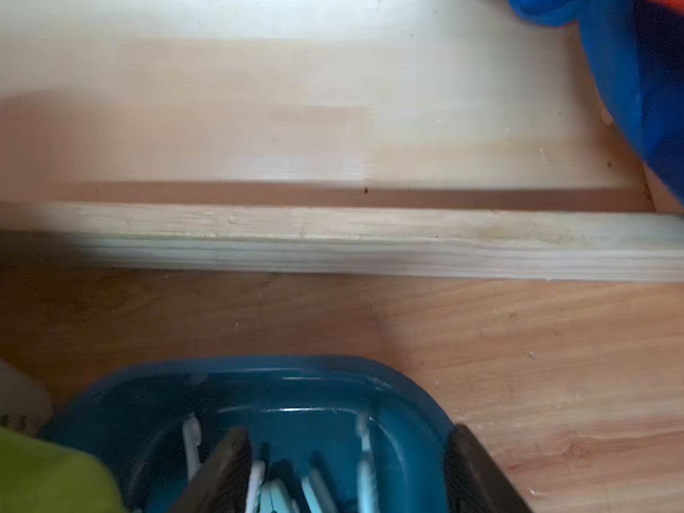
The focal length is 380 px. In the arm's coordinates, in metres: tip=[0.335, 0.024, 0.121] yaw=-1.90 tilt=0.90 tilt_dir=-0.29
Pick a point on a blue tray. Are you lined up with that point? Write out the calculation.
Blue tray: at (299, 400)
Where the gripper would land, going straight down: (359, 435)
Gap right in the picture ≈ -0.030 m
Gap up in the picture ≈ 0.013 m
Picture right, in the arm's axes = (cos(yaw), sin(yaw)) = (cos(-1.90), sin(-1.90)) = (-0.323, -0.946)
Picture up, in the arm's axes = (-sin(yaw), cos(yaw)) = (0.946, -0.323)
Move = gap right × picture right + gap up × picture up = -0.030 × (-0.323, -0.946) + 0.013 × (0.946, -0.323) = (0.022, 0.024) m
Goal = tip + move = (0.335, 0.024) + (0.022, 0.024) = (0.357, 0.048) m
Distance to move = √(0.022² + 0.024²) = 0.033 m
Lined up (within 0.02 m)? 0.033 ≥ 0.02, so no
